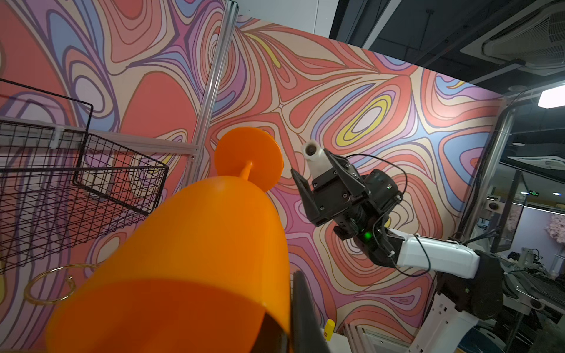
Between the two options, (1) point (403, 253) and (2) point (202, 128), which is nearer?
(1) point (403, 253)

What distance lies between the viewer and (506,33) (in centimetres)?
177.9

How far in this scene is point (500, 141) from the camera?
0.684 metres

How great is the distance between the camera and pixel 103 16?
35.9 cm

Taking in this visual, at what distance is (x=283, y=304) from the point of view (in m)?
0.064

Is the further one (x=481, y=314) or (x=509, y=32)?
(x=509, y=32)

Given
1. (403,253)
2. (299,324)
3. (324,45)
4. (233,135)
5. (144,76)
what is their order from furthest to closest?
1. (324,45)
2. (144,76)
3. (403,253)
4. (233,135)
5. (299,324)

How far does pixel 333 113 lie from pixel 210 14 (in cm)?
50.7

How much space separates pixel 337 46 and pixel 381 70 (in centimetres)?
17.4

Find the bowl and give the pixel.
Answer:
(199,244)

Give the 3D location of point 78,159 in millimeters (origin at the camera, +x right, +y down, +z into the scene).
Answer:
(-346, -22, 331)

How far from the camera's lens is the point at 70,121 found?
1.148ft

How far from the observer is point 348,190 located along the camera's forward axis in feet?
0.988

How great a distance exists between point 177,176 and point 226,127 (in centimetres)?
24.2

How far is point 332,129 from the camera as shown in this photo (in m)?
0.717

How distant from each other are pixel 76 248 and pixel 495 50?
3.260 metres

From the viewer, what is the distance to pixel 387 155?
0.718 meters

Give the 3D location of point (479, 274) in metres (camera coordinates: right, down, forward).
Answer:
(0.384, 0.187, 0.388)
